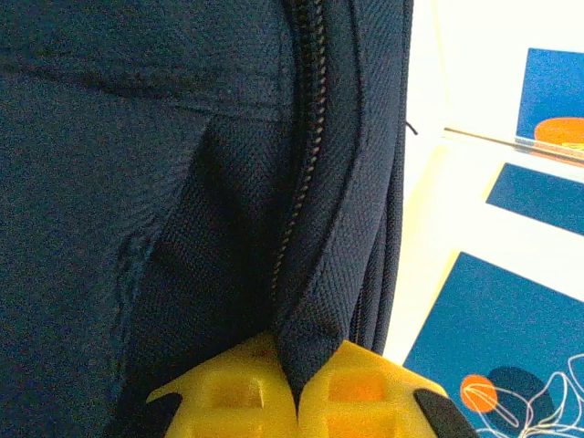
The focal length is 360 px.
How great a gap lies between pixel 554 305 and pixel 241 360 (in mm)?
745

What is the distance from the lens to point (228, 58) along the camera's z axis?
2.41 inches

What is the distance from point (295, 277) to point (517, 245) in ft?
2.47

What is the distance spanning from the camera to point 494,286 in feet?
2.24

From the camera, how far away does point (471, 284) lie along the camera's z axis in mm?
701

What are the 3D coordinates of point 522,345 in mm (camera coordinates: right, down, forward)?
(411, 227, 635)

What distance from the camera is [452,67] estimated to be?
2.012 feet

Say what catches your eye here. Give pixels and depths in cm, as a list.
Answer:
- zipper [317,133]: 6.8 cm

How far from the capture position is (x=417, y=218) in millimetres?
784

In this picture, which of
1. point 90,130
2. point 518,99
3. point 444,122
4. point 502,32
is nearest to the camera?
point 90,130

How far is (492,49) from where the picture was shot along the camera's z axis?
53.5cm

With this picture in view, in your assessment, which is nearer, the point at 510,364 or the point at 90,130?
the point at 90,130

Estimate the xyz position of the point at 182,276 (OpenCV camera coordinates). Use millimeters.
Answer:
(-24, 13, 77)

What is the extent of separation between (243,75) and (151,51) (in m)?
0.01

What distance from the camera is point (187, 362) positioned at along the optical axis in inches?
3.23

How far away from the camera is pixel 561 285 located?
63.7 cm

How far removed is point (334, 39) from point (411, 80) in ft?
1.76
